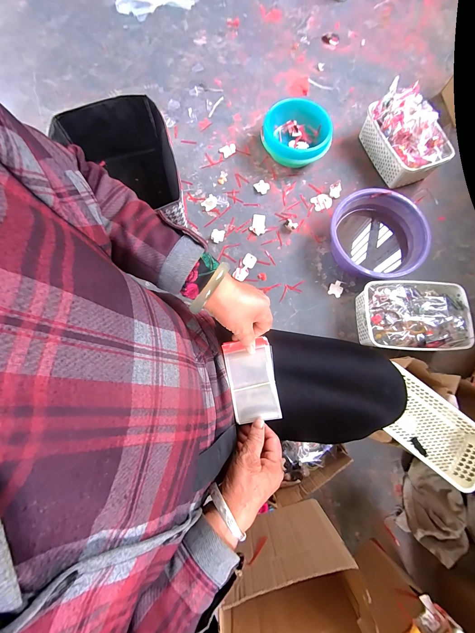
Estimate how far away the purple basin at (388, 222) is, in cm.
80.9
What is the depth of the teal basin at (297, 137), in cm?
90.0
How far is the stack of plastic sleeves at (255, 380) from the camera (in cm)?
35.9
